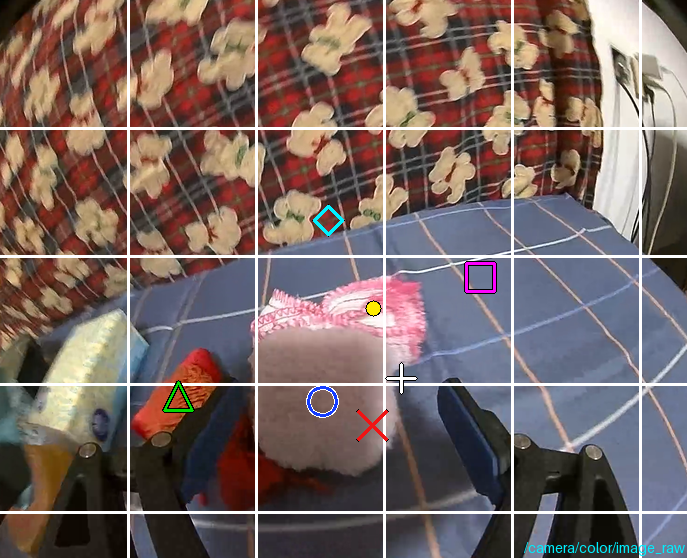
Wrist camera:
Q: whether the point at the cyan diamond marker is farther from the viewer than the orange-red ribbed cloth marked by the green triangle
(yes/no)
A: Yes
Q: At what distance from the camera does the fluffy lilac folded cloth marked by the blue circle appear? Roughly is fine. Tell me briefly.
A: 5 inches, roughly.
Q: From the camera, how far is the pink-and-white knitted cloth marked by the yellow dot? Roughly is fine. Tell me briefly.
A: Looks like 6 inches.
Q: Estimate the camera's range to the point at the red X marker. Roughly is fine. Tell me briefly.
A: Roughly 4 inches.
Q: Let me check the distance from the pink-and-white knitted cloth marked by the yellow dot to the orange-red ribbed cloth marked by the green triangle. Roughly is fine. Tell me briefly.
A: Straight line: 5 inches.
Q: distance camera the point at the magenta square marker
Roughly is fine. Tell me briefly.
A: I'd say 9 inches.
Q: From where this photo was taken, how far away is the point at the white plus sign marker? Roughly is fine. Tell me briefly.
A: Approximately 7 inches.
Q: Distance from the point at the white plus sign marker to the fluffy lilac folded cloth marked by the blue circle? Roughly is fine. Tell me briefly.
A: Roughly 3 inches.
